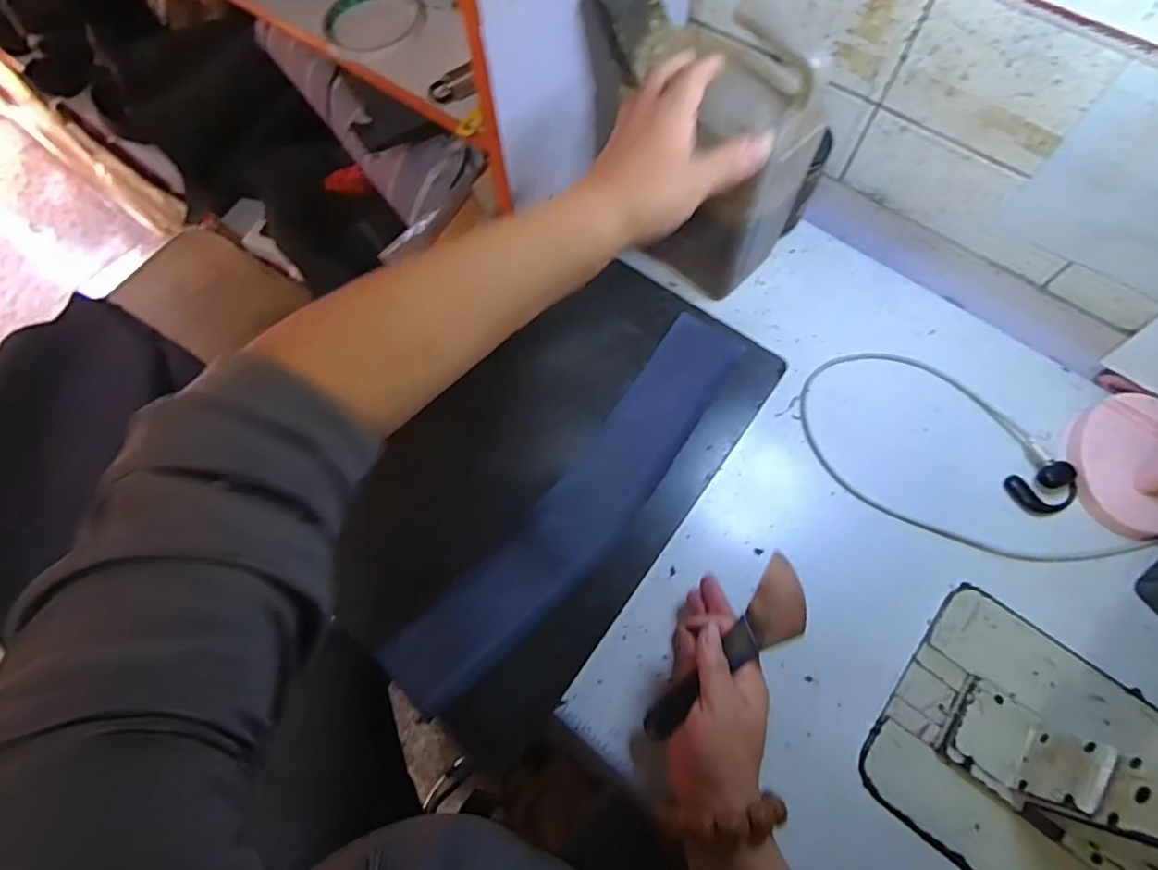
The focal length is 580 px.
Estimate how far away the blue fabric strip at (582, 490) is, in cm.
46.4
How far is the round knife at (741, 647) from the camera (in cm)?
38.7
